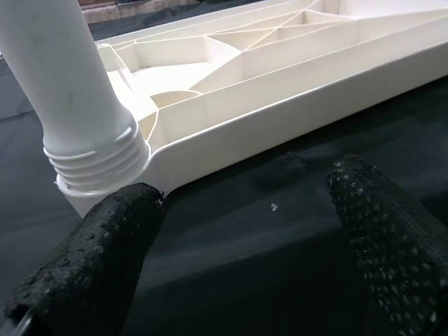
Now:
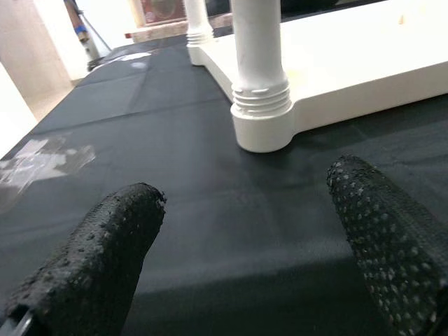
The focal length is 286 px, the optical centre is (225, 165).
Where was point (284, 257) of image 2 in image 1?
[158, 274]
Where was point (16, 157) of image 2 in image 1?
out of view
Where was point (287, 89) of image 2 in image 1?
moved
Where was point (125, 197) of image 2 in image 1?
on the gripper
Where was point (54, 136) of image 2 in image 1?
out of view
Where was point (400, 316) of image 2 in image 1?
on the gripper
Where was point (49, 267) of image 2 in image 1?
on the gripper
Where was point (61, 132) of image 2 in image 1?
out of view
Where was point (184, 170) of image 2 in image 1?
hidden
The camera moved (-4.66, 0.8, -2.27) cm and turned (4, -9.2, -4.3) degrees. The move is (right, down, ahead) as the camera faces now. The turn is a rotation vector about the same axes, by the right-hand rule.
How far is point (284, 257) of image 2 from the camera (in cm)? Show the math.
Match in image 1: (158, 274)
Lens distortion: small
Without the rotation = (158, 274) rotated by (-4, 9.2, 4.3) degrees = (195, 291)
Disparity in x = 195 − 284 = -89 px
Pixels from centre = 195 − 225 = -30 px
Depth = (focal length × move right − pixels from centre × move ahead) ÷ disparity = (286 × (-4.66) − (-30) × (-2.27)) ÷ (-89) = (-1332.76 − 68.1) ÷ (-89) = -1400.86 ÷ (-89) = 15.7 cm
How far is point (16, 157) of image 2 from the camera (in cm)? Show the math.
Match in image 1: out of view, so can't triangulate
Estimated depth ≈ 33.5 cm
